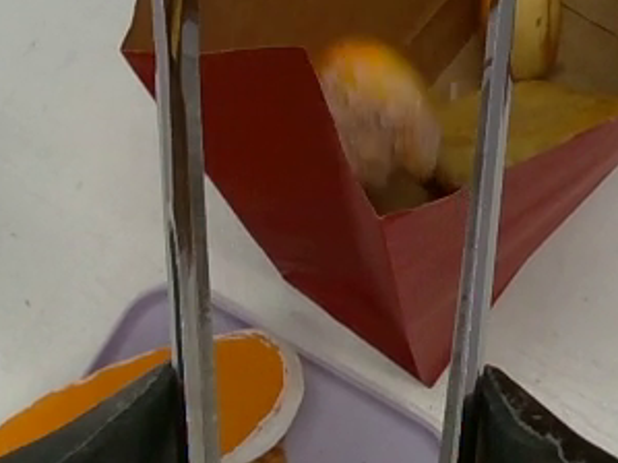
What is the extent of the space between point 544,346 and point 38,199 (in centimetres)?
33.2

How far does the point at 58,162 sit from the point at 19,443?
197mm

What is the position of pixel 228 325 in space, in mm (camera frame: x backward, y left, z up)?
(-484, 47, -56)

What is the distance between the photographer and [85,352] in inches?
19.64

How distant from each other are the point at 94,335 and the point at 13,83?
0.621ft

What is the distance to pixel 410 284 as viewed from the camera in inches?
10.79

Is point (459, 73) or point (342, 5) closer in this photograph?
point (342, 5)

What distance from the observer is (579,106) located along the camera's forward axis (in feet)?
1.43

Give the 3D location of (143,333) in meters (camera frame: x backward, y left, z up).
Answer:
(-0.493, 0.099, -0.062)

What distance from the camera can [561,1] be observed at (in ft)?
1.58

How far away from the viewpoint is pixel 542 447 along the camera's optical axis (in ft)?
0.32

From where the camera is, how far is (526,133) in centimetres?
42.7

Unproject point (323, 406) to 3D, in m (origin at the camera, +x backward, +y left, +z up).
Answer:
(-0.460, -0.009, -0.101)

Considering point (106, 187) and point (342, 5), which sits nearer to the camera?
point (342, 5)

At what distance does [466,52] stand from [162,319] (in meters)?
0.24

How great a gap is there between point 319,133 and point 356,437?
0.26m

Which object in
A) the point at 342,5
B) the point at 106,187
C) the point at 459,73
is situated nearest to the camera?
the point at 342,5

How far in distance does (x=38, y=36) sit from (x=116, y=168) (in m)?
0.12

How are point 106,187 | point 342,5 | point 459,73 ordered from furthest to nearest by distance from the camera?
point 106,187 > point 459,73 > point 342,5

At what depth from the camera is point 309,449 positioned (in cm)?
45.4

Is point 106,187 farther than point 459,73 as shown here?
Yes

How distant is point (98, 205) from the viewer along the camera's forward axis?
0.53 metres

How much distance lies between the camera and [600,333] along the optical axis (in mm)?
449
